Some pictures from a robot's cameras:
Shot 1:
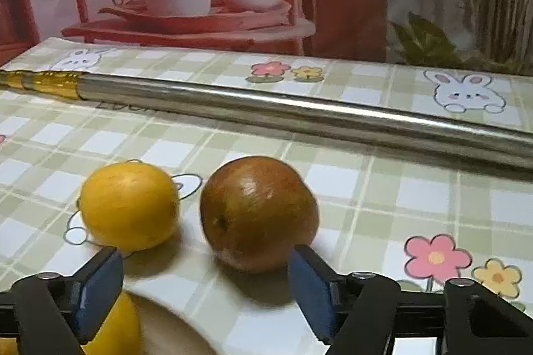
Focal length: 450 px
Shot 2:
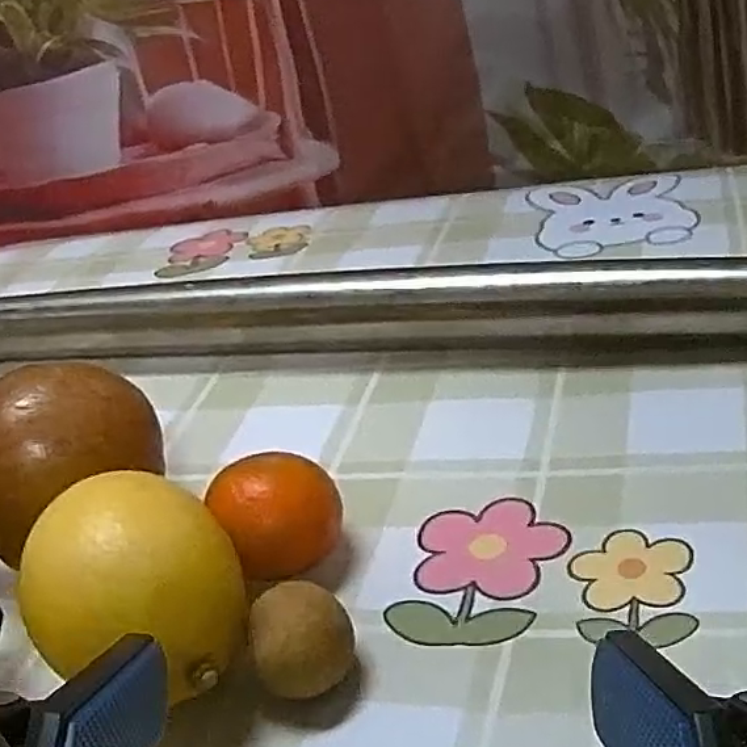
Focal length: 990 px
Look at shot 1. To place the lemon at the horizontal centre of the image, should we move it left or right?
right
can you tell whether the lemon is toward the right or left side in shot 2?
left
